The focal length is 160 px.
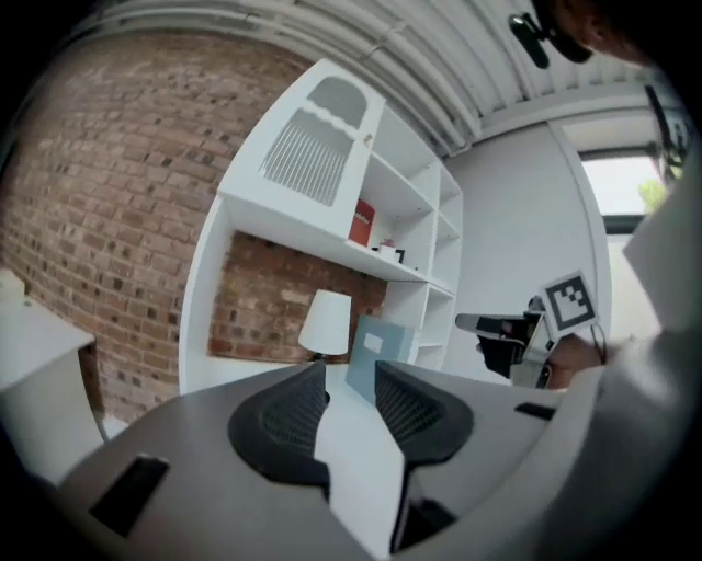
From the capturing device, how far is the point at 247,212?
33.0 cm

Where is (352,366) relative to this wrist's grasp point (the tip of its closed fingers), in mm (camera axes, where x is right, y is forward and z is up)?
(5, 589, -337)

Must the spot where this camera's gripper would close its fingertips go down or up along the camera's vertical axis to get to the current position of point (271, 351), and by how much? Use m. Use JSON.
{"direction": "down", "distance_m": 0.234}

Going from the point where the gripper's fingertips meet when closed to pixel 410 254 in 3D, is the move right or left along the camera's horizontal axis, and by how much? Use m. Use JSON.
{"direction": "right", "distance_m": 0.266}

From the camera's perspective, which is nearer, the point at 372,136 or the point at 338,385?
the point at 372,136

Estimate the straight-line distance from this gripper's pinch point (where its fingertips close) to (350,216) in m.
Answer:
0.360

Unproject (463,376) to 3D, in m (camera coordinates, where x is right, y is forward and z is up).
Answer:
(0.744, 0.873, -0.632)

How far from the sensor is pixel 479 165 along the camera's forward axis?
105.2 cm

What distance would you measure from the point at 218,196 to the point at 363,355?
0.723 metres

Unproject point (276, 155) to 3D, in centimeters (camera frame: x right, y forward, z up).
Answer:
(-16.2, 30.1, 28.1)

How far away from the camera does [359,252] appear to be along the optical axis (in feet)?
1.538

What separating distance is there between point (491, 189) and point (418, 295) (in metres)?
1.165

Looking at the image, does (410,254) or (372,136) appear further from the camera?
(410,254)

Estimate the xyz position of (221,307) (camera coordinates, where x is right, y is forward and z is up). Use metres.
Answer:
(-0.466, 0.510, -0.098)

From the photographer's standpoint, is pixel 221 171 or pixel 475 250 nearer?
pixel 221 171

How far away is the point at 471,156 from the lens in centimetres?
112.8

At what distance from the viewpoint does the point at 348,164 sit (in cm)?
39.1

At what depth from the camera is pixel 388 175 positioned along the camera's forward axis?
0.538 metres

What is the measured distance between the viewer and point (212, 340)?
1.598 feet

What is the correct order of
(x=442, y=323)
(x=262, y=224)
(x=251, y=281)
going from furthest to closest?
1. (x=442, y=323)
2. (x=251, y=281)
3. (x=262, y=224)

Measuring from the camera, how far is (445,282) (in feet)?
2.718

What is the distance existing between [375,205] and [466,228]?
855mm

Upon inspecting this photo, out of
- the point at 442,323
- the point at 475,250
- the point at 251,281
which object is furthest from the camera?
the point at 475,250

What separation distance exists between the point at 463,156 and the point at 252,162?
1.866 m

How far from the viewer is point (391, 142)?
2.182 ft

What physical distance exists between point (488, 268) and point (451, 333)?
513 millimetres

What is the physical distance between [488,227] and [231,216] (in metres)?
1.446
